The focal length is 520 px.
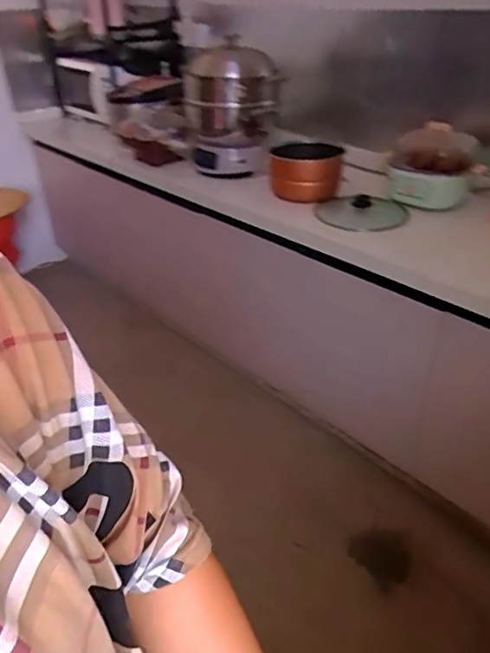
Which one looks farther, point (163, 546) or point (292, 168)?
point (292, 168)

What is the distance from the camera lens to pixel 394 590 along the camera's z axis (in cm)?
132.1

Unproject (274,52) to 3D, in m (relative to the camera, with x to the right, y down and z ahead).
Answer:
(0.119, -1.092, 2.071)

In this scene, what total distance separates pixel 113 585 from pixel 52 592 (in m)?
0.062

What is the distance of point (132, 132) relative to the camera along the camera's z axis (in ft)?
5.738

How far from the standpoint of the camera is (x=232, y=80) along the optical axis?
1.531 meters

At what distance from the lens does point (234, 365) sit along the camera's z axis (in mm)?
2048

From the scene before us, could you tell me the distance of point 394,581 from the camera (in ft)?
4.380

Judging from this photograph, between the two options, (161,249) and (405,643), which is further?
(161,249)

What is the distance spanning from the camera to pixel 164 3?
2.144m

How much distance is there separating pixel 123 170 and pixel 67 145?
424mm

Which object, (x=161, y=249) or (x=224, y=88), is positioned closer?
(x=224, y=88)

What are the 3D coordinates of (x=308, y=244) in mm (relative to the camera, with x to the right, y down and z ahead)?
(169, -217, 1379)

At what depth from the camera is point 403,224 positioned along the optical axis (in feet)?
4.569

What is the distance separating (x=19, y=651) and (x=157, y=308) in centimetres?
209.3

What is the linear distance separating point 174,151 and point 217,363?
819mm

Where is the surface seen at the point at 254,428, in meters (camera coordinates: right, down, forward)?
(0.037, 0.377, 1.928)

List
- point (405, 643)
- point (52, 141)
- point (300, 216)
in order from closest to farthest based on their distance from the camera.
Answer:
1. point (405, 643)
2. point (300, 216)
3. point (52, 141)

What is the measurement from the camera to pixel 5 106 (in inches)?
92.68

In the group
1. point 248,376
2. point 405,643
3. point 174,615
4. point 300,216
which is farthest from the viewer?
point 248,376

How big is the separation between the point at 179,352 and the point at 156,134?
878mm

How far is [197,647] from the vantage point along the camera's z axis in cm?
35.8

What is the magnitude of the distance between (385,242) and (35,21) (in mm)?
1888
